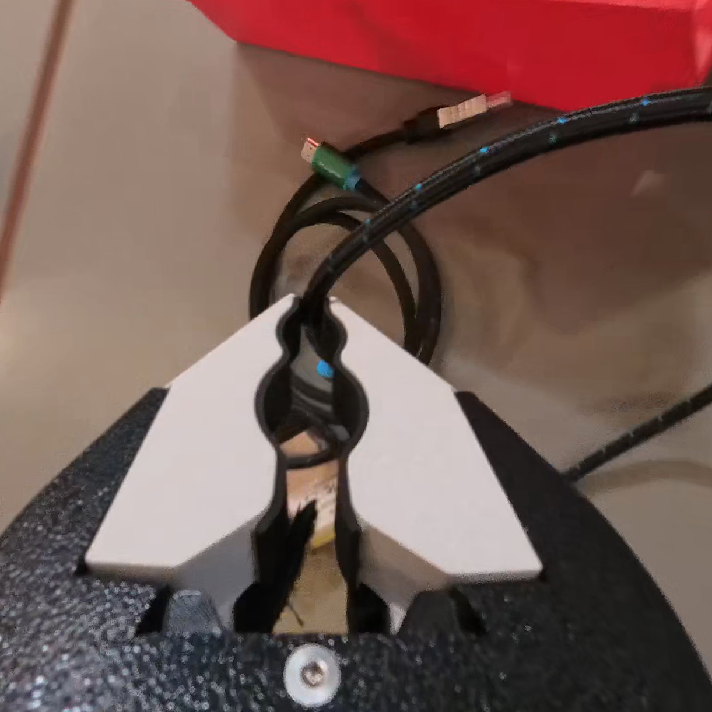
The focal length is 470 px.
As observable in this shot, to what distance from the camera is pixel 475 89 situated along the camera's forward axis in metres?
0.267

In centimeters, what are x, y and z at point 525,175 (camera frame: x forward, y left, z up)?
(26.7, -9.0, 9.9)

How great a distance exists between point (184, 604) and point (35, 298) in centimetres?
42.8

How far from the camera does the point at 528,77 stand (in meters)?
0.233

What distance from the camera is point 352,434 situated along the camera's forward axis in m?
0.108

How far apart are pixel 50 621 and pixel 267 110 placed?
0.335 metres

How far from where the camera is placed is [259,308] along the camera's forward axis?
0.951ft

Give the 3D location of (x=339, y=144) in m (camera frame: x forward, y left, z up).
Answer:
(0.302, 0.013, 0.137)

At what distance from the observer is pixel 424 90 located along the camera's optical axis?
0.286m

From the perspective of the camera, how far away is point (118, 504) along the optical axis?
0.069 metres

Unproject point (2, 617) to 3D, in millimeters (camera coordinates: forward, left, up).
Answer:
(54, 44, -32)

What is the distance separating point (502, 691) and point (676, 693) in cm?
2.1

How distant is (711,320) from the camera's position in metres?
0.240

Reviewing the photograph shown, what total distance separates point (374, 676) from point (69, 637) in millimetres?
36

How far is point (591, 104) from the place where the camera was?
239 mm

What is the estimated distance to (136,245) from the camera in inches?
13.86
